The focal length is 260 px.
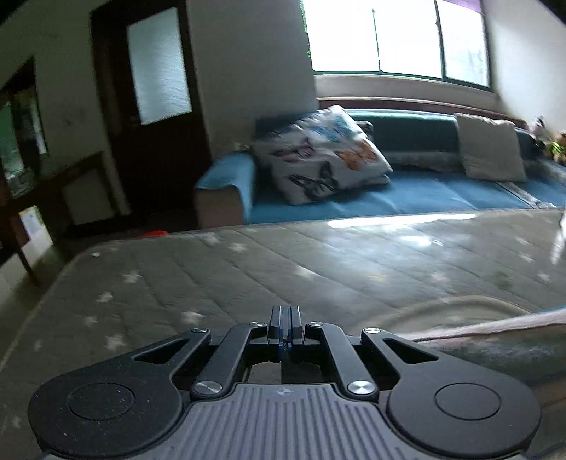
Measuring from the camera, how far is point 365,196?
1222 millimetres

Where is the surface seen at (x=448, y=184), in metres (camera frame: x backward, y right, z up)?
(-1.315, 0.962, 0.380)

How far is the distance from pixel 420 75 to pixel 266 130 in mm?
1752

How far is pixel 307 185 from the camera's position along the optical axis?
1.233 metres

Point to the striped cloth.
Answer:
(495,340)

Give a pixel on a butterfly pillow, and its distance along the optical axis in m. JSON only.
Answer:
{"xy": [318, 152], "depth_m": 1.263}

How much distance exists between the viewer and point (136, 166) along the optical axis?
6.404 feet

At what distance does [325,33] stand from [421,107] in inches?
42.62

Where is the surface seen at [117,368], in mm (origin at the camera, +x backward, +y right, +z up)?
(-61, -50, -36)

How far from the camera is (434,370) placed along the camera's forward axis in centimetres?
6.2

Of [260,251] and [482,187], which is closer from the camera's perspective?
[260,251]

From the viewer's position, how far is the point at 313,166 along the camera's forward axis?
1.242 m

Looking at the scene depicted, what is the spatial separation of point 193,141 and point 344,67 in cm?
150.7

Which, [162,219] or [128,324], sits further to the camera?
[162,219]

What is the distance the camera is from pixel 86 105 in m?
1.446

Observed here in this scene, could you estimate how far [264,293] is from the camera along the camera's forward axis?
281 mm

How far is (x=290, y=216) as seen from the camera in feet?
3.695

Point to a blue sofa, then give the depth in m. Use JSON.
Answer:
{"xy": [407, 202], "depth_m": 1.148}

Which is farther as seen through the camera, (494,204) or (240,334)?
(494,204)

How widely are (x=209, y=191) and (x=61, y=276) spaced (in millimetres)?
725
